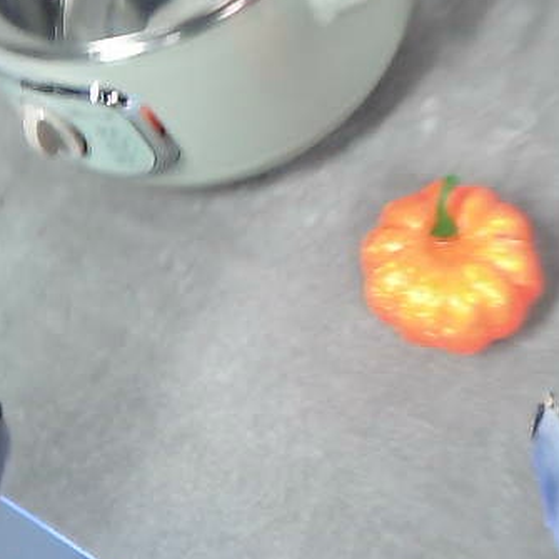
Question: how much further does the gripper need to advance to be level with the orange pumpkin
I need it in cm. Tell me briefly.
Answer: 20.0 centimeters or so.

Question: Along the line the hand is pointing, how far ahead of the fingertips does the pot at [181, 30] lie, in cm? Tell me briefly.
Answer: The pot is 22.5 centimeters ahead.

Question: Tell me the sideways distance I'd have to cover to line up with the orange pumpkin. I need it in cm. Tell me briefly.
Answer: About 8.0 centimeters to the right.

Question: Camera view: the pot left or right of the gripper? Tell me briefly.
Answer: Looks like left.

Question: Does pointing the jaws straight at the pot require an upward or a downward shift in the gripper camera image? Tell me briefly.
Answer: Shift up.

